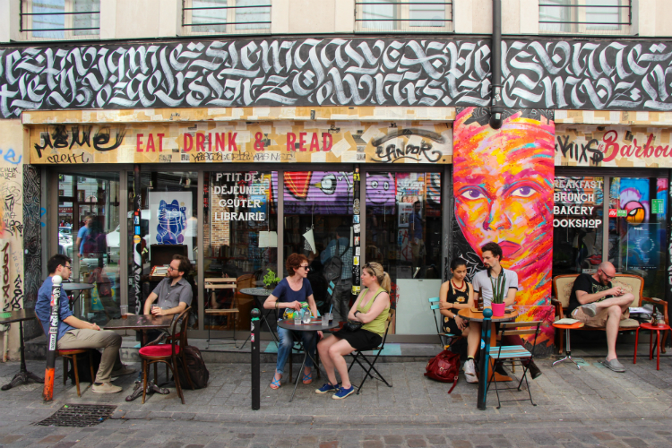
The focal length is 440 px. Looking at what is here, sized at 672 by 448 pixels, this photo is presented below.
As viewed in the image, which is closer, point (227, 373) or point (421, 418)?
point (421, 418)

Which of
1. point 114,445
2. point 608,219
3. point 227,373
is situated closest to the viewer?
point 114,445

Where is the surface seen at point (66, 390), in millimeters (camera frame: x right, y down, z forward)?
(-3184, 1966, 5262)

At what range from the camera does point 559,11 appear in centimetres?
680

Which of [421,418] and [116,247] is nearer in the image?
[421,418]

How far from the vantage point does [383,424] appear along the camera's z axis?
4410 mm

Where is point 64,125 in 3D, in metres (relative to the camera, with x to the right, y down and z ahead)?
(-4.15, -1.50, 6.80)

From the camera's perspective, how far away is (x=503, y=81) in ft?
20.7

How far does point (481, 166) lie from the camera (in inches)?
245

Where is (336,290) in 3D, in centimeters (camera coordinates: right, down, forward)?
(1, 103, 688)

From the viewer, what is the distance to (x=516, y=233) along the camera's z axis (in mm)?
6227

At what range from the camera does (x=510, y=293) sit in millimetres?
5547

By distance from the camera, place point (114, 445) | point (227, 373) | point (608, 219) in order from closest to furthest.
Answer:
point (114, 445) < point (227, 373) < point (608, 219)

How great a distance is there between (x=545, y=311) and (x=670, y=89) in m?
3.68

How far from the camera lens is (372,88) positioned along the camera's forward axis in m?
6.38

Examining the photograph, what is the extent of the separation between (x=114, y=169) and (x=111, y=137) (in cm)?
54

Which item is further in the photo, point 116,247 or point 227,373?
point 116,247

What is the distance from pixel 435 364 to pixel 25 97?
23.2ft

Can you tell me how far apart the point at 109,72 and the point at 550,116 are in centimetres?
646

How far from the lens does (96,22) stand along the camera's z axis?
7117 mm

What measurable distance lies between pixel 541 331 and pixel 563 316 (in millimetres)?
390

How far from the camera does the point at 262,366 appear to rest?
20.0 ft

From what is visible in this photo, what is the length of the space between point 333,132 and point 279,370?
11.2ft
